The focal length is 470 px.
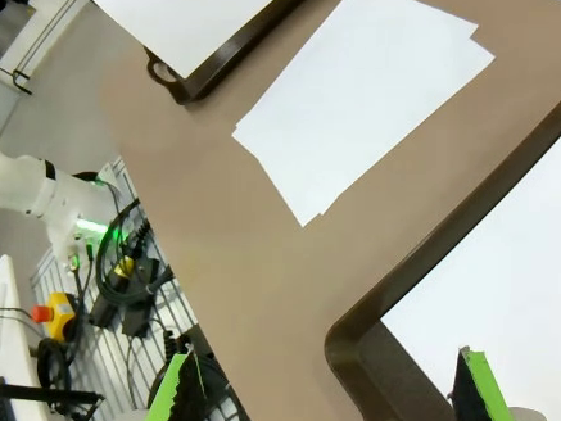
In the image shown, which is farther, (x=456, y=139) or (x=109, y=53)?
(x=109, y=53)

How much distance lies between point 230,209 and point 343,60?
0.245m

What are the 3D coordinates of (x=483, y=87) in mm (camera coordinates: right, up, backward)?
(219, 136, -460)

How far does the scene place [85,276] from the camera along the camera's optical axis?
0.918 meters

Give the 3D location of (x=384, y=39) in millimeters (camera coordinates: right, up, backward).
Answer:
(130, 222, -560)

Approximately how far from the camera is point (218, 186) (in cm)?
62.9

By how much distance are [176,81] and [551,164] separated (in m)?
0.609

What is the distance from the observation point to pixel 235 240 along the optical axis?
1.901ft

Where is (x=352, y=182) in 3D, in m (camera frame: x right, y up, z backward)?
(0.080, 0.031, -0.513)

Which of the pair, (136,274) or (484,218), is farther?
(136,274)

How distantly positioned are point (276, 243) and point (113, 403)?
1.756 ft

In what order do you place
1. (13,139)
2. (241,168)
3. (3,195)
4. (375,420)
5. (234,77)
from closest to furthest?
(375,420)
(241,168)
(234,77)
(3,195)
(13,139)

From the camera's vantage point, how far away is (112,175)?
103.8 centimetres

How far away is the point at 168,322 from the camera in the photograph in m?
0.792

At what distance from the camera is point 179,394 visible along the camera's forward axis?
0.117 meters

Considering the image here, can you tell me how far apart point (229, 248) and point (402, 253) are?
228 millimetres

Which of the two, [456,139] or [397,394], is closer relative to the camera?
[397,394]

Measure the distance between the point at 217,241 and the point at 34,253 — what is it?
2535 millimetres

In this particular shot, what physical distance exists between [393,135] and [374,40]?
0.153m

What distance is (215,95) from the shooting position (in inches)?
27.75

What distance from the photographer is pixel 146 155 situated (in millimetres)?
752

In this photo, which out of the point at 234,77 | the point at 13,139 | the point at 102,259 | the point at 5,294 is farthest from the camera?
the point at 13,139

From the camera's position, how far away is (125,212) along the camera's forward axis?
0.931 meters
